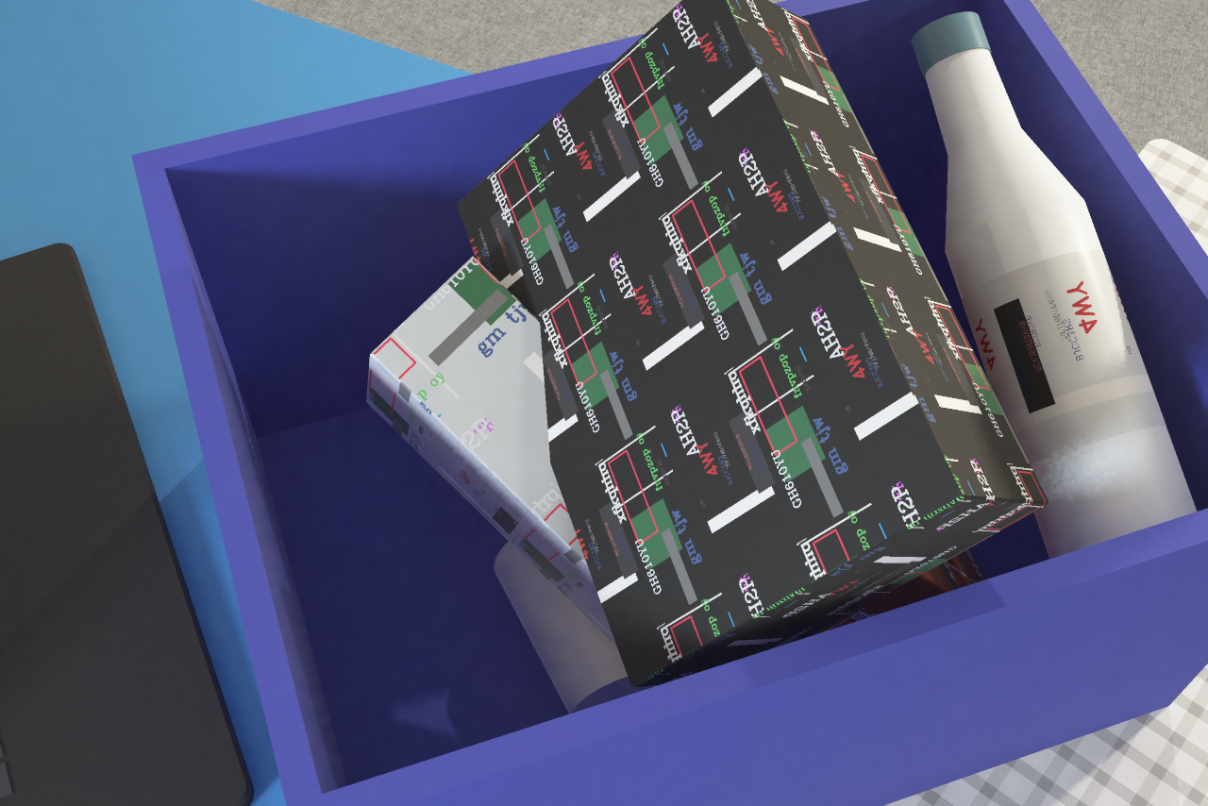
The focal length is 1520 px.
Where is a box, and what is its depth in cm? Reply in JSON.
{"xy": [740, 346], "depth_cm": 53.4}
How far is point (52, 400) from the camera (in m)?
0.81
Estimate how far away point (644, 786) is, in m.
0.56
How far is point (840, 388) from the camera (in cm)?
50.6
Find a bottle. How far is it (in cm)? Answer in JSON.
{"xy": [1046, 310], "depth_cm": 60.3}
